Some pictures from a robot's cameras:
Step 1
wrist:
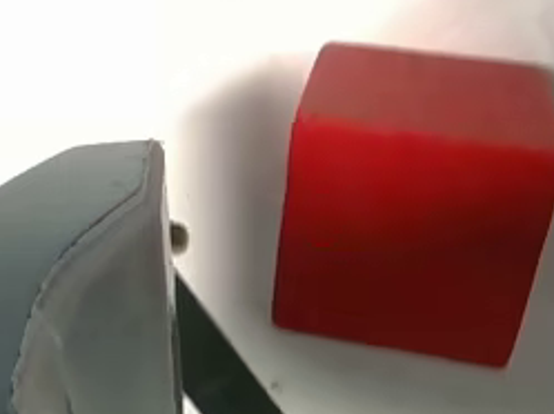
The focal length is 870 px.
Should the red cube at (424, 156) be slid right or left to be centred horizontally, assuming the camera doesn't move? left
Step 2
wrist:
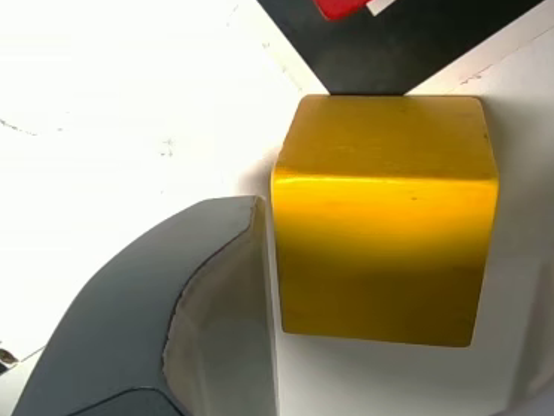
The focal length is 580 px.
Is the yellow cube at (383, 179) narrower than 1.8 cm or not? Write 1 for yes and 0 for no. 0
